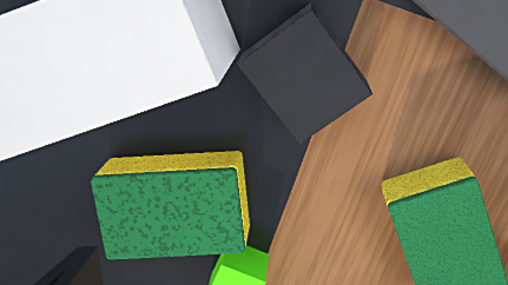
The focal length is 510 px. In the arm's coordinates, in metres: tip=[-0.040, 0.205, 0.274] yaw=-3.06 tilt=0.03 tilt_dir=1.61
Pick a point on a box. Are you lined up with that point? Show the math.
Box: at (91, 53)
Going straight down, the gripper lands at: (307, 36)
Gap right in the picture ≈ -0.115 m
Gap up in the picture ≈ 0.003 m
Picture right, in the arm's axes = (cos(yaw), sin(yaw)) = (cos(-3.06), sin(-3.06)) = (-0.997, -0.082)
Picture up, in the arm's axes = (-sin(yaw), cos(yaw)) = (0.082, -0.997)
Move = gap right × picture right + gap up × picture up = -0.115 × (-0.997, -0.082) + 0.003 × (0.082, -0.997) = (0.115, 0.006) m
New position = tip + move = (-0.040, 0.205) + (0.115, 0.006) = (0.075, 0.211) m
Distance to move = √(0.115² + 0.006²) = 0.115 m
Lined up (within 0.02 m)? 0.115 ≥ 0.02, so no
